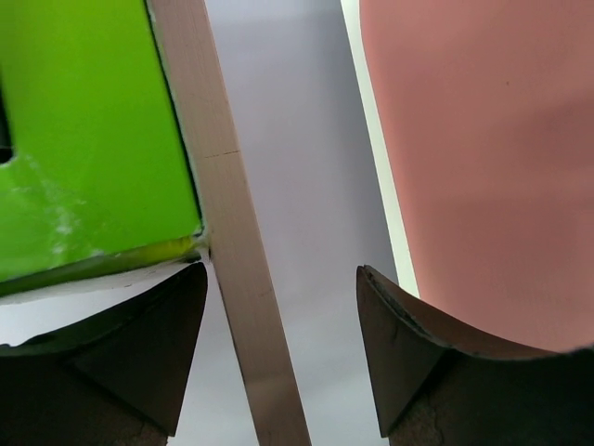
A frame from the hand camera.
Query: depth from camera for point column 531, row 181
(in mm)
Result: Around 187 millimeters.
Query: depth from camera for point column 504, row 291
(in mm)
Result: Around 223 millimeters.
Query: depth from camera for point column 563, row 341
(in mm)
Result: Around 191 millimeters.
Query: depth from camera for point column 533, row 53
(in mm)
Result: Around 170 millimeters.
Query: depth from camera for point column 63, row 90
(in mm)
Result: Around 62 millimeters.
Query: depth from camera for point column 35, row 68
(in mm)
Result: Around 61 millimeters.
